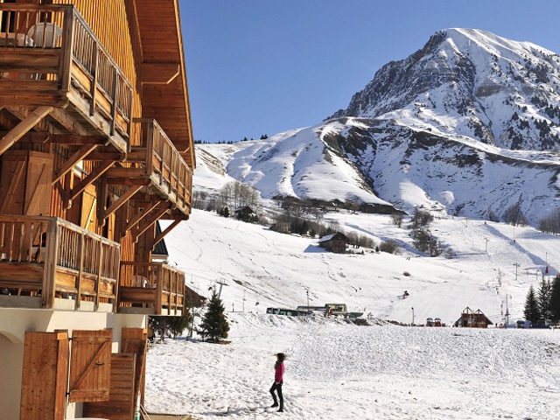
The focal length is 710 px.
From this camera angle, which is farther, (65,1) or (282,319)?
(282,319)

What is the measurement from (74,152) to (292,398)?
13.1m

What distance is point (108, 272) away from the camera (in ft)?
43.9

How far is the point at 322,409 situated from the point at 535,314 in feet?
203

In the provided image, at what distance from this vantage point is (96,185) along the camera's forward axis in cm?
1634

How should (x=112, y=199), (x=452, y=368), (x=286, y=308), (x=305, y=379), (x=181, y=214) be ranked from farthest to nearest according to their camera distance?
(x=286, y=308) > (x=452, y=368) > (x=305, y=379) > (x=181, y=214) > (x=112, y=199)

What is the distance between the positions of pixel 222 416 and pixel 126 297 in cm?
489

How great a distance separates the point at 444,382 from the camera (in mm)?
33031

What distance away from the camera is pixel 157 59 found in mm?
20719

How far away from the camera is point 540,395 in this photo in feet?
98.3

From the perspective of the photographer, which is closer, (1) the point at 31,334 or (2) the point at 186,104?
(1) the point at 31,334

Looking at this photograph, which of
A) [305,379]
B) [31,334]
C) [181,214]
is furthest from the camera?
[305,379]

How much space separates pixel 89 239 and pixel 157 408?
33.9ft

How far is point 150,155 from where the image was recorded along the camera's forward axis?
15305 millimetres

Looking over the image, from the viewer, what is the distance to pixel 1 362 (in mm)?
11352

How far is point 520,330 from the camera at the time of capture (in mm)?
55938

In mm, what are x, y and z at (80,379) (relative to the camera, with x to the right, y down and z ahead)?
(-3380, 2862, 11961)

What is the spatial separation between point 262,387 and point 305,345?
70.9ft

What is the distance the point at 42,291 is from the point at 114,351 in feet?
29.3

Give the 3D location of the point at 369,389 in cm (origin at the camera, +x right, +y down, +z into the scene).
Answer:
(368, 737, 2902)

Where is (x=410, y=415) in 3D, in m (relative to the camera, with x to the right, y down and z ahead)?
(4.14, 6.49, 22.39)

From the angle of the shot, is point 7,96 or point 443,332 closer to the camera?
point 7,96

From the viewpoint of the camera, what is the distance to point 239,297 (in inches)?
3002
